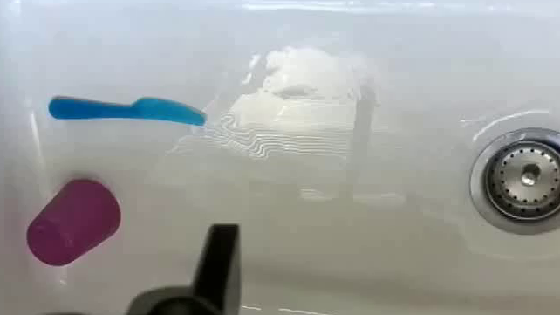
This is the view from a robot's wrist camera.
Q1. Say the depth of the purple cup at 74,222.
A1. 65.1 cm

Q2. please estimate depth for the metal strainer at 529,179
A2. 61.5 cm

Q3. What's the camera depth reading for the point at 474,93?
A3. 59.5 cm

Q4. What's the distance between the blue plastic knife at 121,110 and the metal strainer at 529,179?
A4. 41.6 cm

Q5. how far the purple cup at 74,222 from the point at 104,57
A5. 17.0 cm

Q6. depth of the blue plastic knife at 121,110
A6. 67.0 cm

Q7. How far is the point at 367,73 away from the point at 207,99?
A7. 16.3 cm

Q8. Please tell me the depth of the point at 318,186 as seen from the camera.
A8. 66.2 cm

